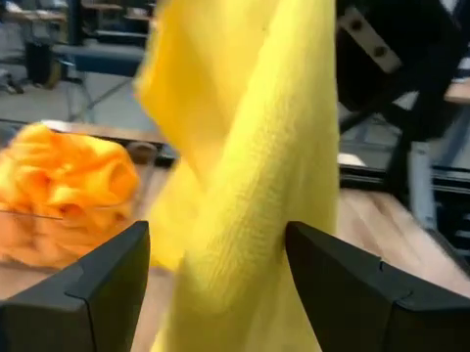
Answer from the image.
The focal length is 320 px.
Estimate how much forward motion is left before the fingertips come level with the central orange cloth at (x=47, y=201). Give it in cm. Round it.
about 18 centimeters

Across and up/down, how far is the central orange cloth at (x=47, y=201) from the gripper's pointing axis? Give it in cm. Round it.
15 centimeters left; 7 centimeters down

